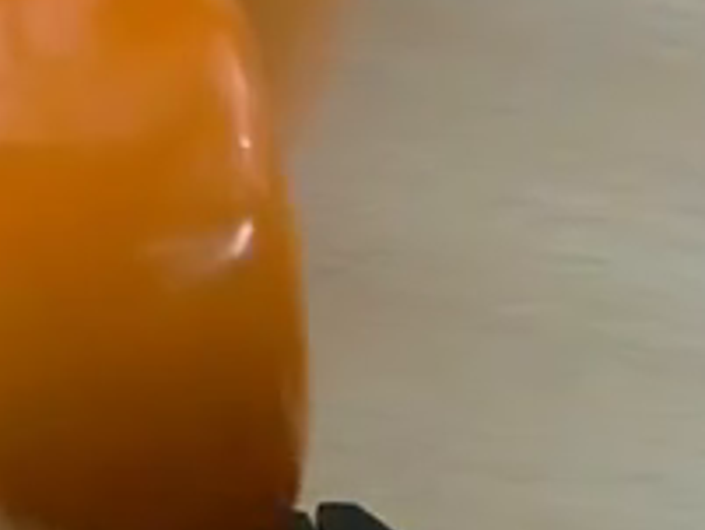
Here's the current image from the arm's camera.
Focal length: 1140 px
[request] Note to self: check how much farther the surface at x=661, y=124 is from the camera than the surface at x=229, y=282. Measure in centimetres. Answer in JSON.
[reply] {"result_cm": 9}
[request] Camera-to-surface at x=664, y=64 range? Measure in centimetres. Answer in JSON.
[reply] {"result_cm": 17}
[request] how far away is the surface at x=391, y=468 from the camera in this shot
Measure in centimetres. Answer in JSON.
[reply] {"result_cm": 14}
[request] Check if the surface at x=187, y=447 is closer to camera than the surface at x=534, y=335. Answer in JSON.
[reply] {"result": true}
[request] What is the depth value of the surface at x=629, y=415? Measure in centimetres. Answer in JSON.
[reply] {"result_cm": 15}
